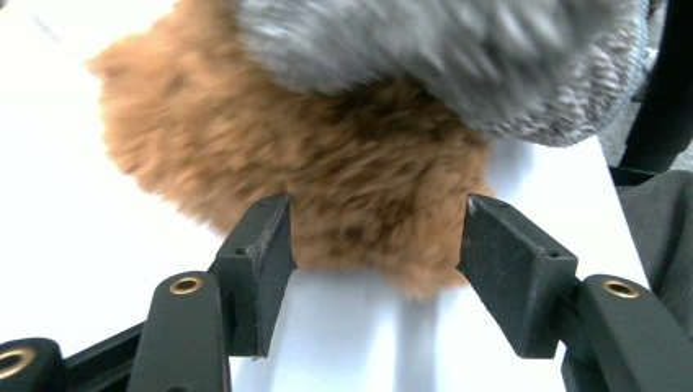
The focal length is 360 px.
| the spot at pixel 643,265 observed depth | 0.264 metres |
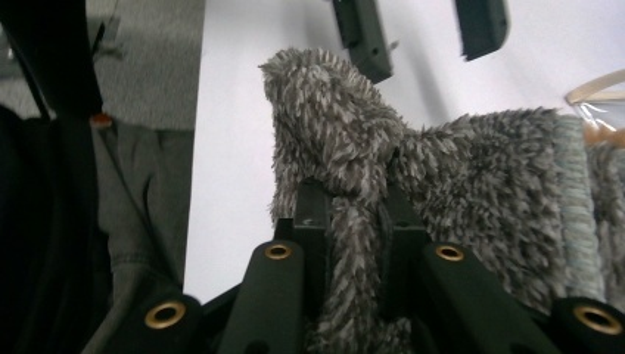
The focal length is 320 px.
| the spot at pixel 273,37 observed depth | 0.264 metres |
